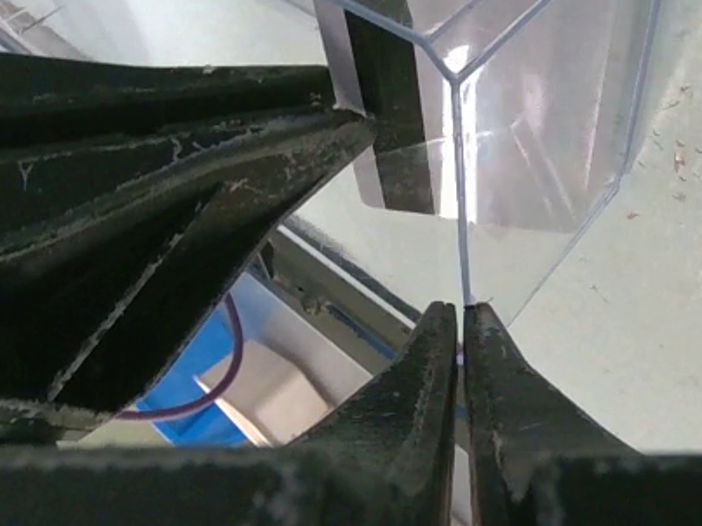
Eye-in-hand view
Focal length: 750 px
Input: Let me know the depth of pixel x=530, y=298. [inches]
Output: The camera is 10.4 inches from pixel x=530, y=298.
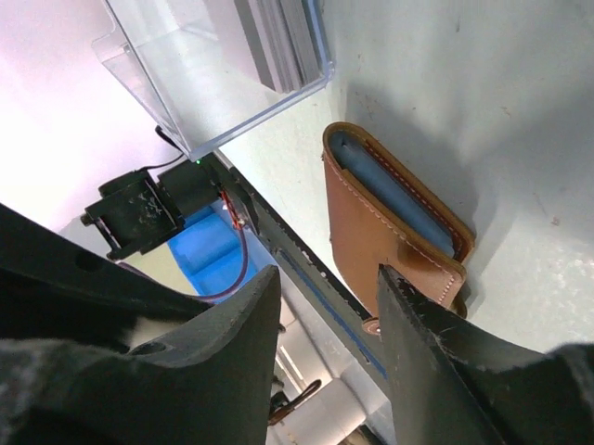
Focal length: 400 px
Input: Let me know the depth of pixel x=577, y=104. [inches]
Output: The camera is 3.0 inches from pixel x=577, y=104.
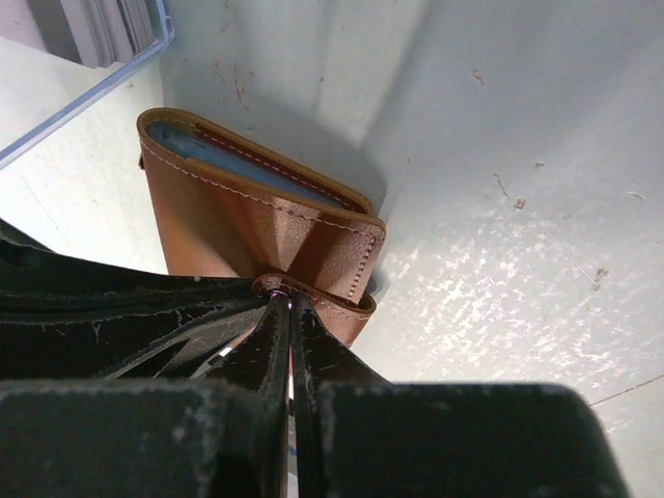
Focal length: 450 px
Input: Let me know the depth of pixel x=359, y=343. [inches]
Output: The camera is 7.1 inches from pixel x=359, y=343.
